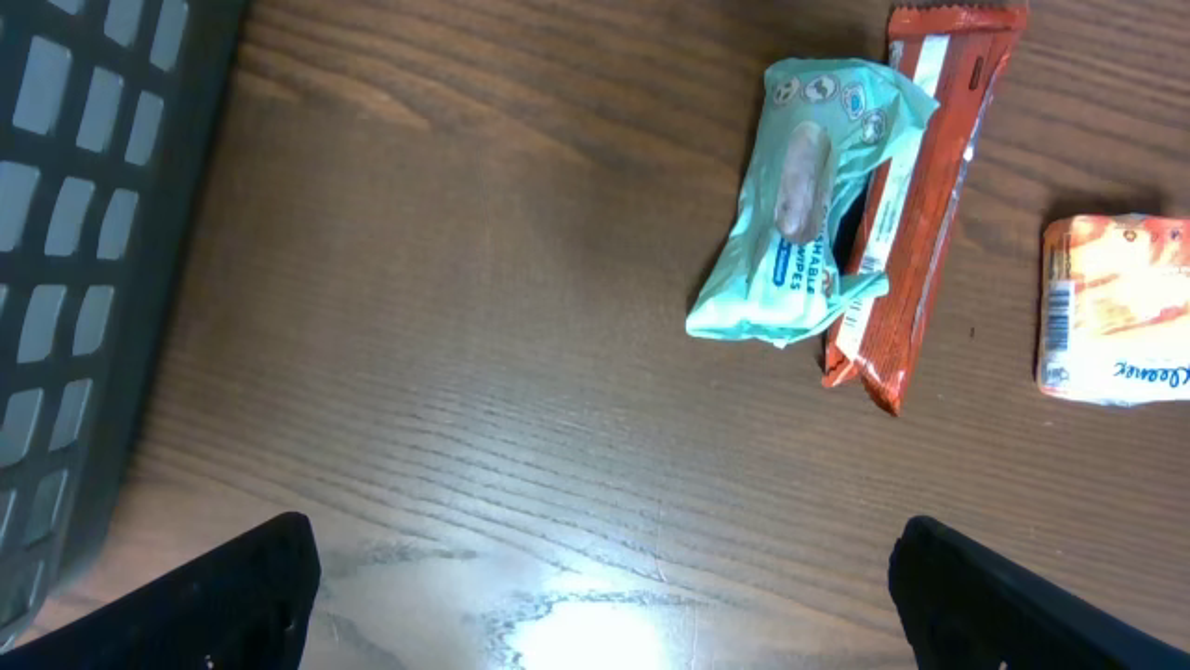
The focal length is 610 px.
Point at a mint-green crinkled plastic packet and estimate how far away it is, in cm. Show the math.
Position in the image: (804, 207)
Edge pixels: (774, 345), (863, 63)
Span in pixels = √((863 - 774)² + (345 - 63)²) = 296 px
Real span ≈ 11.1 cm
Depth = focal length × real span / span in pixels = 610 × 11.1 / 296 = 22.9 cm
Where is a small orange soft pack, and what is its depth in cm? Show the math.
Position in the image: (1116, 308)
Edge pixels: (1111, 216), (1111, 404)
Span in pixels = 404 - 216 = 188 px
Real span ≈ 7.8 cm
Depth = focal length × real span / span in pixels = 610 × 7.8 / 188 = 25.3 cm
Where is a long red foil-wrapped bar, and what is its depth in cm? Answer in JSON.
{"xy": [925, 207], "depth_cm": 23.2}
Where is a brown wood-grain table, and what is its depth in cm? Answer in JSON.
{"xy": [430, 335], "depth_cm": 27.1}
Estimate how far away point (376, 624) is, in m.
0.28
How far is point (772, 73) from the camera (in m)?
0.24
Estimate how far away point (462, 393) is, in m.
0.27
